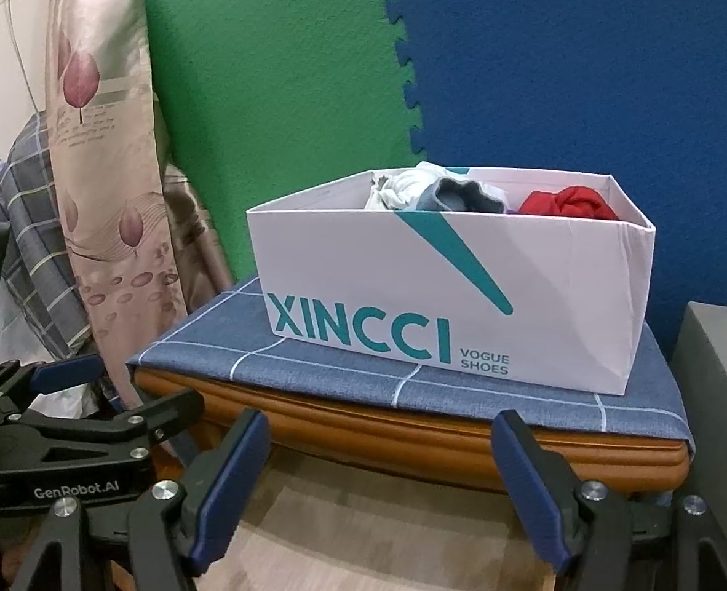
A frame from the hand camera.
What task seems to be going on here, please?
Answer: Possibly handling or sorting fabric items
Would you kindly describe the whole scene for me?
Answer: A white shoe box holding some fabric items sits on a wooden surface covered with a blue cloth with white lines. Behind it are green and blue panels, with patterned fabric hanging on the left. Dark gripper jaws with blue pads reach in from the bottom of the view.
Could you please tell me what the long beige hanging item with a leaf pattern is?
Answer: It appears to be a curtain or similar hanging fabric printed with pinkish leaves.
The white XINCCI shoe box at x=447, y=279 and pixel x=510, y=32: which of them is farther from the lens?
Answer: Pixel x=510, y=32.
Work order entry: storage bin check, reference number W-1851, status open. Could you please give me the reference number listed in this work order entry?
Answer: W-1851
